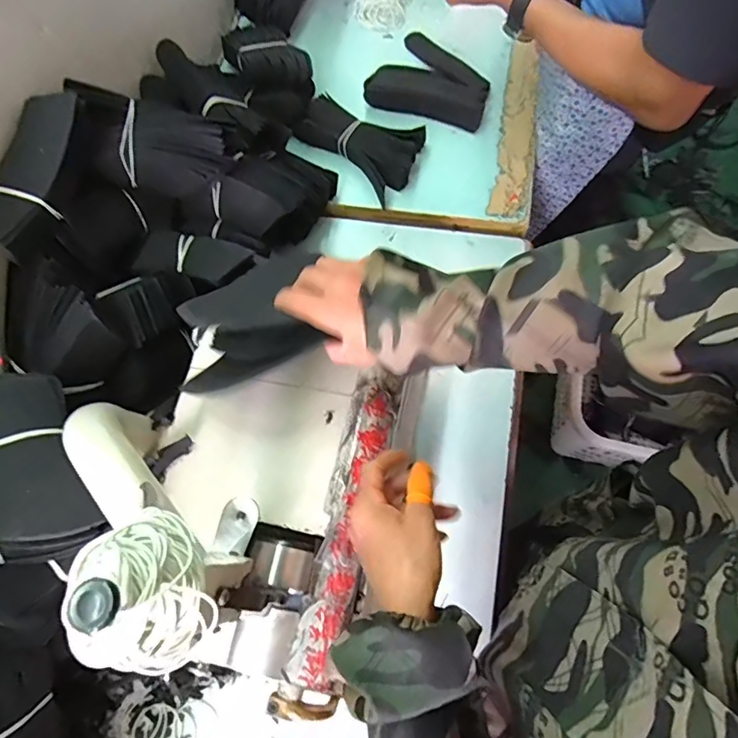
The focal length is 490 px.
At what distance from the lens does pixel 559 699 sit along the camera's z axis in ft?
1.093

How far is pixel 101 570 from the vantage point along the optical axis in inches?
9.87

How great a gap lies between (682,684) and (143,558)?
0.276 metres

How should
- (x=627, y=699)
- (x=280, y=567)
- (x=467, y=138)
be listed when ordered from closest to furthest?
(x=627, y=699) < (x=280, y=567) < (x=467, y=138)

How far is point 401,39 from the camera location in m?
0.818

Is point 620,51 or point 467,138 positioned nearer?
point 620,51

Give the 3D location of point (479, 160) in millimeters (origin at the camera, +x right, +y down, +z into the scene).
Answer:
(166, -313, 738)

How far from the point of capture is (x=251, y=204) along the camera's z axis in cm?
58.6

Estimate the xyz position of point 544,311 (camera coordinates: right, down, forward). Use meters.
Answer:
(0.125, -0.041, 0.351)

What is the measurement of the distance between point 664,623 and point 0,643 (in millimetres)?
531

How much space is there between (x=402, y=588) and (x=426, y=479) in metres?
0.087

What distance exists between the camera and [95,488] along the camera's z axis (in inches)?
14.37

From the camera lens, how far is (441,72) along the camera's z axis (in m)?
0.774

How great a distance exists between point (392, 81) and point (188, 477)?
663mm

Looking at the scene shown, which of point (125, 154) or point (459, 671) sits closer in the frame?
point (459, 671)

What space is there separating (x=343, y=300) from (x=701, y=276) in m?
0.240

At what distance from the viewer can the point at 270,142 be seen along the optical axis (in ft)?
2.300

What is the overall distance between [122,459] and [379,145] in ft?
1.796

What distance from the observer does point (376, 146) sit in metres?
0.701

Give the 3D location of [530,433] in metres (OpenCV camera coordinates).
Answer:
(0.430, 0.172, 1.309)

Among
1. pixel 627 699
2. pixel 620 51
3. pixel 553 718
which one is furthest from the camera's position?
pixel 620 51

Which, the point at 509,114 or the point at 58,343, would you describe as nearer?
the point at 58,343

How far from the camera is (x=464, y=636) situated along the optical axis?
0.308 meters
